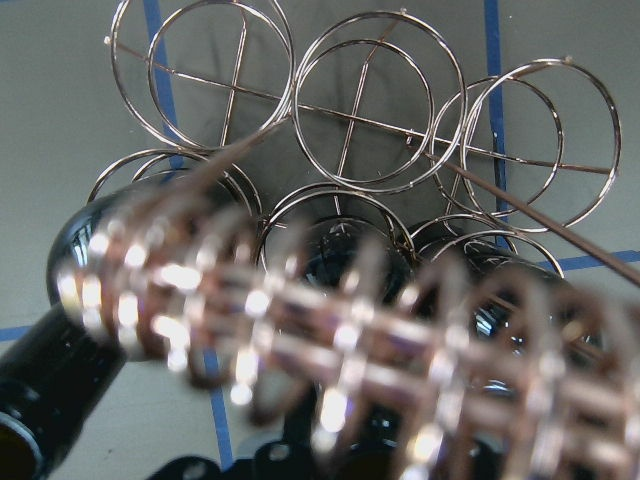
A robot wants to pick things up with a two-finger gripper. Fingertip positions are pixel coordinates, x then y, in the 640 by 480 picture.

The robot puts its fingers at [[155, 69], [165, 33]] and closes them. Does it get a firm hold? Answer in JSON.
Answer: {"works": false, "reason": "finger_hits_object"}

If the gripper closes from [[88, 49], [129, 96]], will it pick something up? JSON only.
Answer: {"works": false, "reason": "misses"}

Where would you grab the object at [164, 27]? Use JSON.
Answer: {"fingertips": [[148, 31], [179, 60]]}

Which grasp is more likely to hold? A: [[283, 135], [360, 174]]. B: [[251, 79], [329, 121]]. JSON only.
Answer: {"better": "B", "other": "misses"}

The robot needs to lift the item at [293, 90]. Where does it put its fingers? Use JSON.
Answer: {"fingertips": [[276, 67], [324, 97]]}

